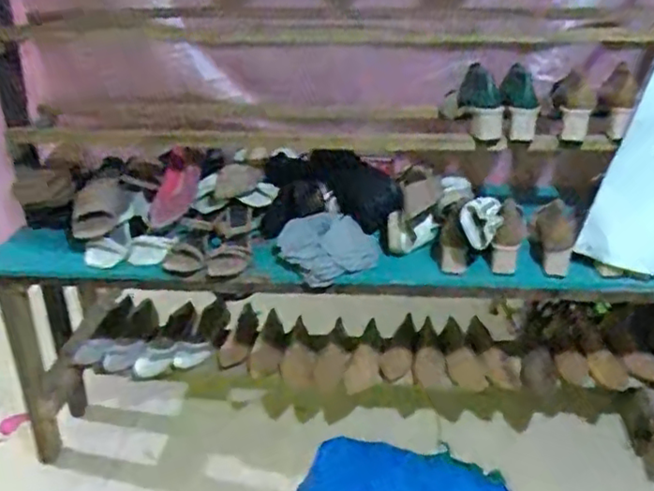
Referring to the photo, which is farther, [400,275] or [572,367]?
[572,367]

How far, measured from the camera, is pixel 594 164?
1268 millimetres

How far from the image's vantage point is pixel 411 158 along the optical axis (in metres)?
1.353

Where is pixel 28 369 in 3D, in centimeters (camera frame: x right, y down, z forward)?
(-75.7, 31.5, 161.0)

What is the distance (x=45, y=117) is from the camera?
1.267 metres

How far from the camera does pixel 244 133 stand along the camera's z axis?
1320mm

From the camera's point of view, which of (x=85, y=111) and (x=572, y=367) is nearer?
(x=85, y=111)

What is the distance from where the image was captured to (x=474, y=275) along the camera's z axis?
125.4 cm

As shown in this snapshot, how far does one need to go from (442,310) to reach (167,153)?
83.2 centimetres

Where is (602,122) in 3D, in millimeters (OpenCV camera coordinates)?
(533, -238, 1227)

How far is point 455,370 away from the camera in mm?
1659

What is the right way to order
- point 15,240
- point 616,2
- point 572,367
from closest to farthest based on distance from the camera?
point 616,2 → point 15,240 → point 572,367

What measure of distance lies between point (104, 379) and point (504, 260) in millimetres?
1206

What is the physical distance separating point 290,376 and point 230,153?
2.210ft

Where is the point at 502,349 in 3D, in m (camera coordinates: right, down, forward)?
(0.445, 0.265, 1.609)

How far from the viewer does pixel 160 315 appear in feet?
5.287

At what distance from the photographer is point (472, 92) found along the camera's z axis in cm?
125.9

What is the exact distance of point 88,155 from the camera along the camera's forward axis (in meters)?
1.323

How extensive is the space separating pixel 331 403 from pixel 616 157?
973 mm

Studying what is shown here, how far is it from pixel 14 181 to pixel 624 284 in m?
1.313

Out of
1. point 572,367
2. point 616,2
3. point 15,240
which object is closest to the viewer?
point 616,2

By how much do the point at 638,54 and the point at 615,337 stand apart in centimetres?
69.4
